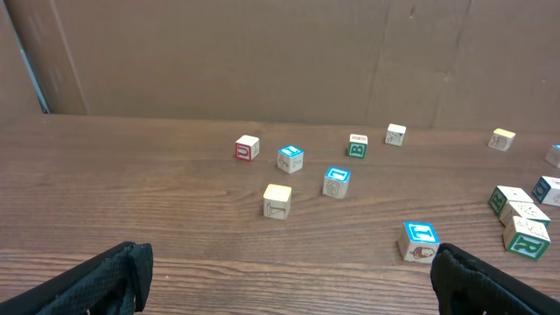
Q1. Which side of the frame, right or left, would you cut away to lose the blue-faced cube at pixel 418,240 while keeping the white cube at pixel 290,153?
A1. right

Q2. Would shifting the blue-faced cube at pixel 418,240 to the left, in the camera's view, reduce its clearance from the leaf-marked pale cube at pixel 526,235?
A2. no

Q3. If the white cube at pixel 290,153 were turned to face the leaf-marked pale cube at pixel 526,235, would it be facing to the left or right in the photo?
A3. right

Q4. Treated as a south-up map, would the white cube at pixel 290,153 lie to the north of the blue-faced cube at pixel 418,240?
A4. no

